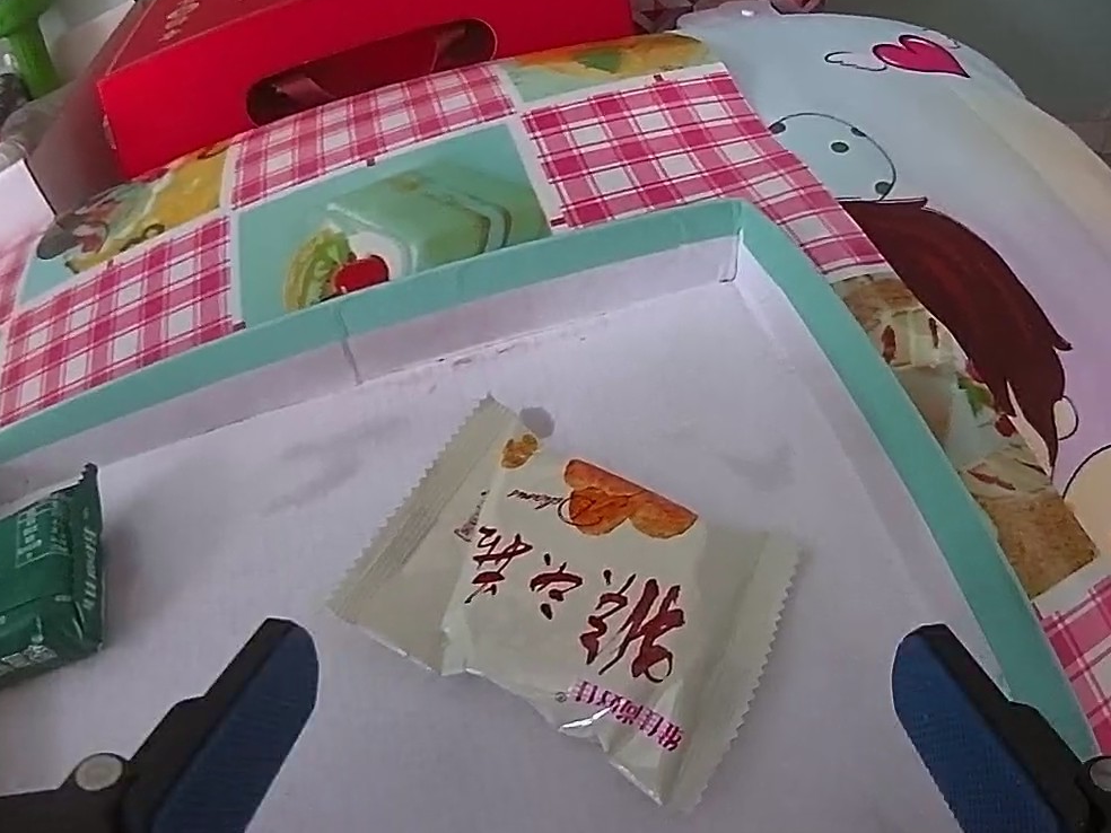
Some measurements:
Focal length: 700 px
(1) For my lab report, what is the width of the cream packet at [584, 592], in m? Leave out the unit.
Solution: 0.051
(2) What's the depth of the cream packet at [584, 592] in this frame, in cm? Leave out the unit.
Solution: 13.7
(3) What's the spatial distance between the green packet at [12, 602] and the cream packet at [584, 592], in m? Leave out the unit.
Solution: 0.160
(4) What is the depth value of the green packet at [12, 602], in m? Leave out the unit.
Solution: 0.136
